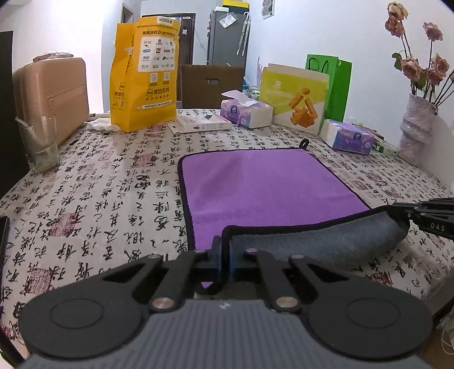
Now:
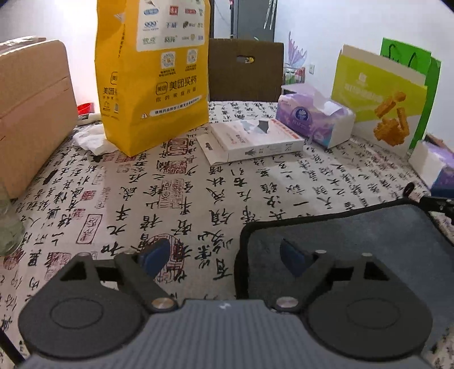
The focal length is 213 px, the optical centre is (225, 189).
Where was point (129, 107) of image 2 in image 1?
[131, 102]
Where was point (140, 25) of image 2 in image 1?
[141, 58]
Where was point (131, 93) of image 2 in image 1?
[133, 94]
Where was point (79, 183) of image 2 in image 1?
[96, 142]
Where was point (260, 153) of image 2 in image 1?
[202, 128]
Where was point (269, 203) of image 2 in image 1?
[201, 145]
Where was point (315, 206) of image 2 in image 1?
[228, 147]
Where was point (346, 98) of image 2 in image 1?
[268, 99]
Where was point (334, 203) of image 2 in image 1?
[241, 146]
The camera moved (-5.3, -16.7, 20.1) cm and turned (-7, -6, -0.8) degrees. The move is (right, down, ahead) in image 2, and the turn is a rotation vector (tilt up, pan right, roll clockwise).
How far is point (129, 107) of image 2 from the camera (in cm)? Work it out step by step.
Same point in image 1: (131, 102)
Lens distortion: too large to triangulate
Depth by eye ≈ 26.1 cm
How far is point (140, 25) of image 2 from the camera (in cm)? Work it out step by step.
Same point in image 1: (141, 58)
Lens distortion: too large to triangulate
Depth by eye ≈ 19.3 cm
